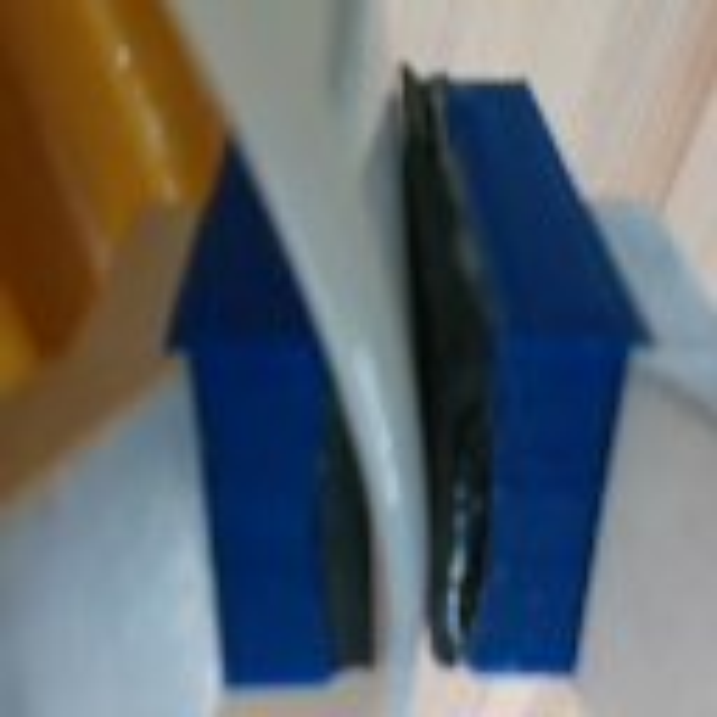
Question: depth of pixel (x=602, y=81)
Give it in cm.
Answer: 33.4 centimetres

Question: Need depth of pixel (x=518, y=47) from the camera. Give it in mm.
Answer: 324 millimetres

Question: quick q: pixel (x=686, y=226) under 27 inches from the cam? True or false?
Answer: true

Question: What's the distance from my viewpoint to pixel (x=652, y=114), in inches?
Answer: 13.6 inches

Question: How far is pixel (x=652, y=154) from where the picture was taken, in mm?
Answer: 355 millimetres

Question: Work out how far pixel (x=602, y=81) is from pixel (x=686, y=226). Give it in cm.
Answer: 8.6 centimetres

